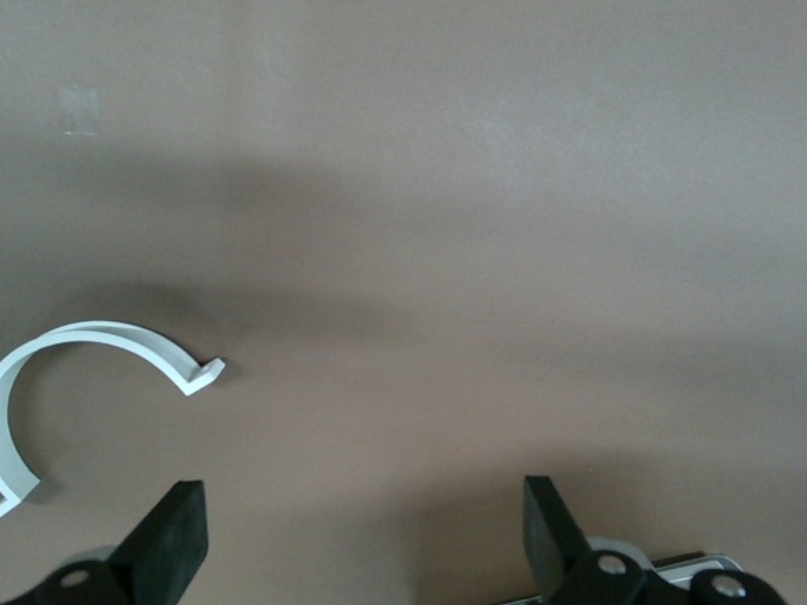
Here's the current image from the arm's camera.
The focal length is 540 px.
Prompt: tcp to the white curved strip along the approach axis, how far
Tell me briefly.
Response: 8.2in more.

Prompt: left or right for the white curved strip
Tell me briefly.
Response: From what I can see, left.

